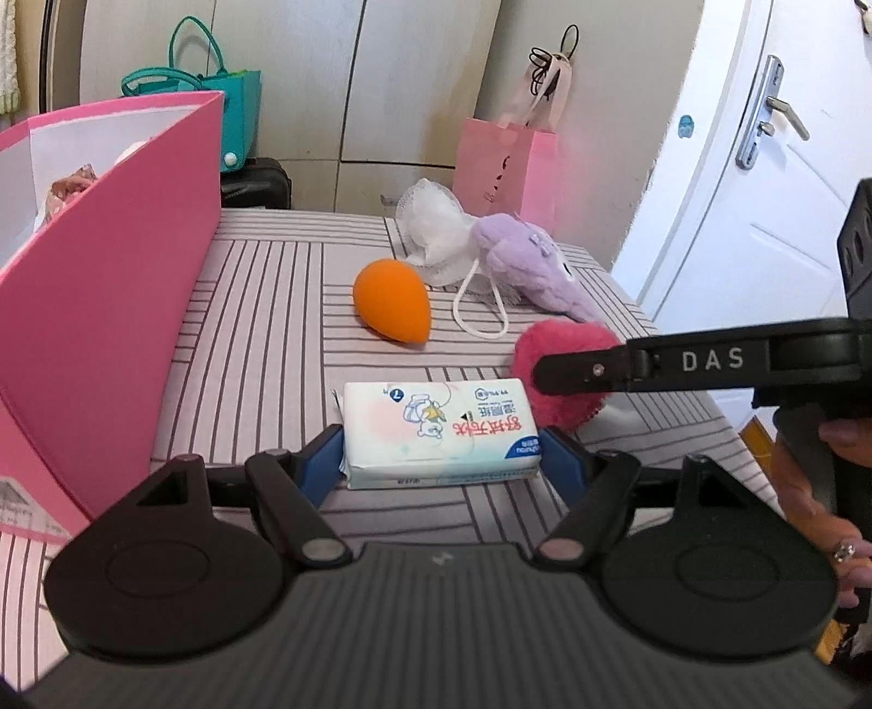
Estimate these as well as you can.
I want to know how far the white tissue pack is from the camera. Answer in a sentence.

Along the camera's viewing axis, the white tissue pack is 0.152 m out.

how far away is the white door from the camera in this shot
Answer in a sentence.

In camera coordinates, the white door has a depth of 0.501 m.

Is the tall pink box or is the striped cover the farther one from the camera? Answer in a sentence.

Of the tall pink box and the striped cover, the one sitting further away is the striped cover.

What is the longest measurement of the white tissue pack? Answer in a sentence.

Lengthwise, the white tissue pack comes in at around 0.076 m.

